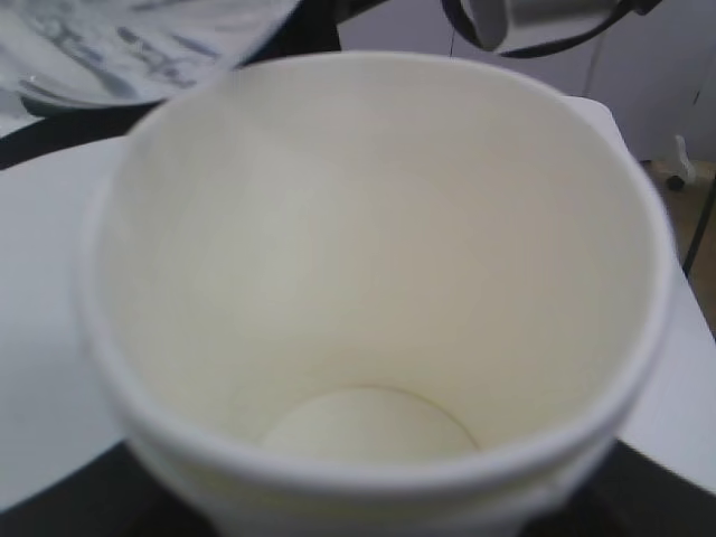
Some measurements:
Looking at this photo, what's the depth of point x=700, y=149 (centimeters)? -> Around 147.9 cm.
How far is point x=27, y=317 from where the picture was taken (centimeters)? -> About 29.4 cm from the camera.
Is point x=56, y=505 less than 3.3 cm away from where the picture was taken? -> No.
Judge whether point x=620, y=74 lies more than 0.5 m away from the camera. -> Yes.
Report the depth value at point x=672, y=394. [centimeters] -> Looks like 25.9 cm.
